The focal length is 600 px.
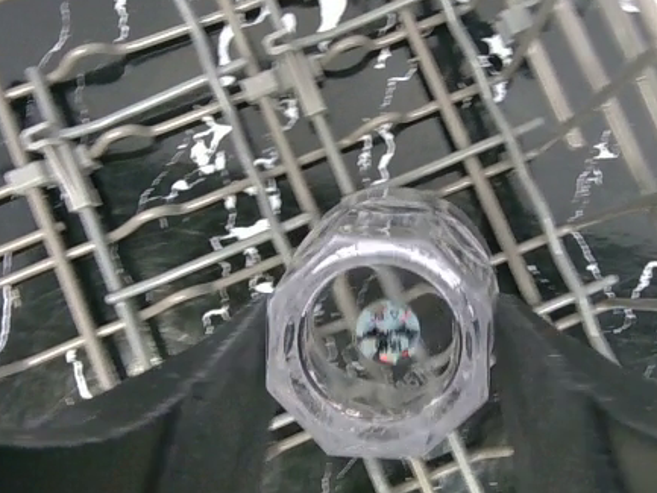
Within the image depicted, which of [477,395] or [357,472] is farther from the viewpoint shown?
[357,472]

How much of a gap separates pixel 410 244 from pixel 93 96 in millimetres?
142

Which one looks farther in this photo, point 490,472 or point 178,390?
point 490,472

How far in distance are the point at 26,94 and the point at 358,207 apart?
5.28 inches

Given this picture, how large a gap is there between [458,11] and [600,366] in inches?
6.09

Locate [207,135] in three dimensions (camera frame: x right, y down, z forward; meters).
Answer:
(-0.042, -0.039, 0.215)

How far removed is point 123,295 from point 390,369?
0.106 meters

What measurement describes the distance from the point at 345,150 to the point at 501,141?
54 millimetres

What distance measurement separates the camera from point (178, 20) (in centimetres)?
21.8

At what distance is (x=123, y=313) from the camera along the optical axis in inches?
8.03

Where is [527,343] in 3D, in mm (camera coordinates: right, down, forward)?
(38, 18, 109)

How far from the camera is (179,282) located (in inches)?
8.33

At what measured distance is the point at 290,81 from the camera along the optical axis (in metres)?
0.206

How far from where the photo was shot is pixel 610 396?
0.080 m

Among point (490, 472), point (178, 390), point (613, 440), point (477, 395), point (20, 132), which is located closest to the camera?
point (613, 440)

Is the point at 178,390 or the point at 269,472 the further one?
the point at 269,472

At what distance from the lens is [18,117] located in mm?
218

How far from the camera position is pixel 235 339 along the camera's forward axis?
114 millimetres

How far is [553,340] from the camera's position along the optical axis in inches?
4.20

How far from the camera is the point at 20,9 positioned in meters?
0.222

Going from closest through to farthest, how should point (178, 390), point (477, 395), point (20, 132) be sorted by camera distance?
point (178, 390)
point (477, 395)
point (20, 132)

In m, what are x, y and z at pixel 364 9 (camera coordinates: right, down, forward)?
(0.013, -0.086, 0.214)

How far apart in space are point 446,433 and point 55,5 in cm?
20.1
